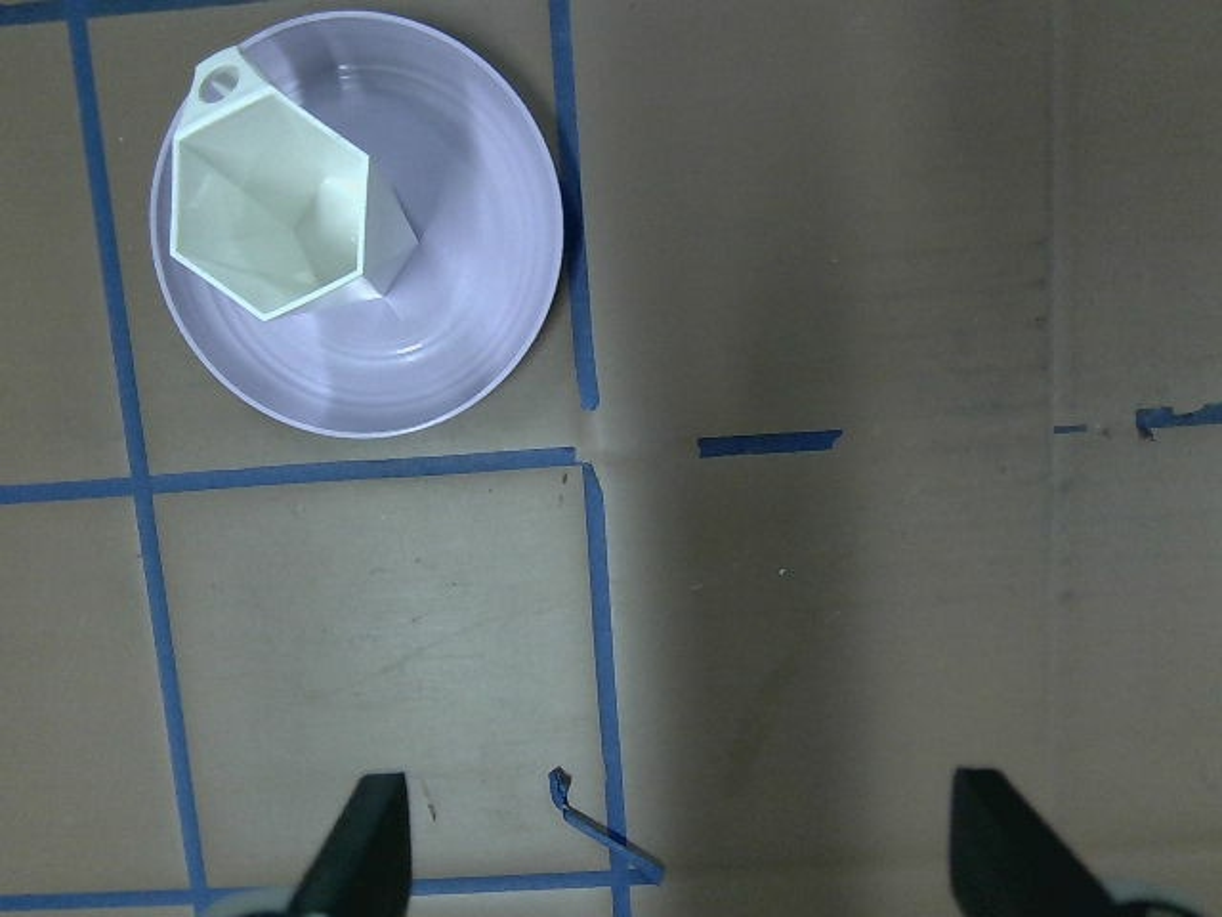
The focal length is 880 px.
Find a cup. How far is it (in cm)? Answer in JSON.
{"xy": [268, 201], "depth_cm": 41.3}
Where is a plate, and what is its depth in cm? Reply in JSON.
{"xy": [421, 344], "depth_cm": 45.1}
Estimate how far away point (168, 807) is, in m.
0.497
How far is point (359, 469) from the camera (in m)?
0.466
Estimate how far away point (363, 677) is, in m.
0.483
